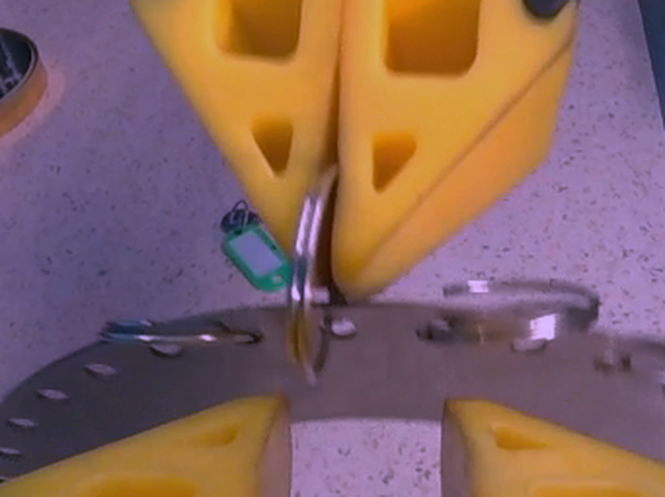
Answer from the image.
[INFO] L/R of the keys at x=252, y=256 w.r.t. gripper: left
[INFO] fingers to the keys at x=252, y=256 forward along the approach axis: 0.255 m
